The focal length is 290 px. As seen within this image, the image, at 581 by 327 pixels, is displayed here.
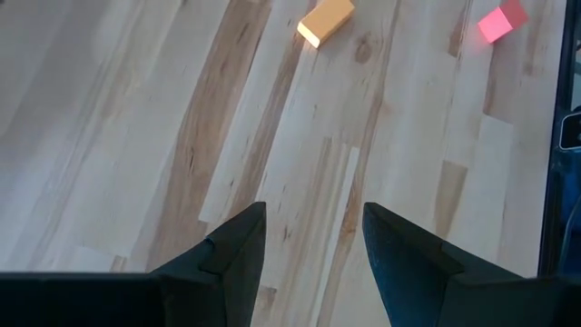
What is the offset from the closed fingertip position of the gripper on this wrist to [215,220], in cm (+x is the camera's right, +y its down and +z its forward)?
(-8.0, 3.0, 15.6)

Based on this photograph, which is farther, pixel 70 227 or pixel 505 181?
pixel 505 181

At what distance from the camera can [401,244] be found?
77mm

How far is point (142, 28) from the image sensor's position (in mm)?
281

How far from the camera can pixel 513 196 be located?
0.323m

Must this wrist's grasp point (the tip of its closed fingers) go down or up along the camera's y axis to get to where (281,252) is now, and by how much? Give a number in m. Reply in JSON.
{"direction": "down", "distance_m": 0.060}

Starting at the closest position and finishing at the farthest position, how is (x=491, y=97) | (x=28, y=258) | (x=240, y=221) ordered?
(x=240, y=221) < (x=28, y=258) < (x=491, y=97)

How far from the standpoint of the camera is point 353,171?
29.6cm

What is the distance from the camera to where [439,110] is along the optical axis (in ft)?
1.062

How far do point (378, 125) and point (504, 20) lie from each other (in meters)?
0.192

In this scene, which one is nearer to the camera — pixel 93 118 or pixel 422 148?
pixel 93 118

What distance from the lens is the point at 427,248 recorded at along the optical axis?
2.78 inches

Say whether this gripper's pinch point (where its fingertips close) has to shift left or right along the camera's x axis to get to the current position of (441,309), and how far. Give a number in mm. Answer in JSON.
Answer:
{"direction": "right", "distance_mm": 21}

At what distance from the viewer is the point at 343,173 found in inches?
11.56

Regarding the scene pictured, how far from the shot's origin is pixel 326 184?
0.947 feet

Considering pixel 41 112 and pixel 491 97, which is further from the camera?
pixel 491 97

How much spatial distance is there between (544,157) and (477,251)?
5.64 inches

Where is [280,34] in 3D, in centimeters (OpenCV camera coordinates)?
(-1.3, -13.8, 30.5)

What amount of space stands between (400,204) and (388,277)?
229 mm

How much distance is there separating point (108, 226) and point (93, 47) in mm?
166

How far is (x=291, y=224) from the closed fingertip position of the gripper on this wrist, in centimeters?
17.2

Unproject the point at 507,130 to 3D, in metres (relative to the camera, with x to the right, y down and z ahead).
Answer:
(0.248, -0.041, 0.335)

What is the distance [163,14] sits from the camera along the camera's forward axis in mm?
287

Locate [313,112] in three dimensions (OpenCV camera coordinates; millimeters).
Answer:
(21, -55, 298)

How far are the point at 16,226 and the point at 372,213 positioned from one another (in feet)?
0.955

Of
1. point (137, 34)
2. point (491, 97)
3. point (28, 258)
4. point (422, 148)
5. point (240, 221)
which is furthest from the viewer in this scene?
point (491, 97)

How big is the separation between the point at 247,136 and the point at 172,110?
0.074 meters
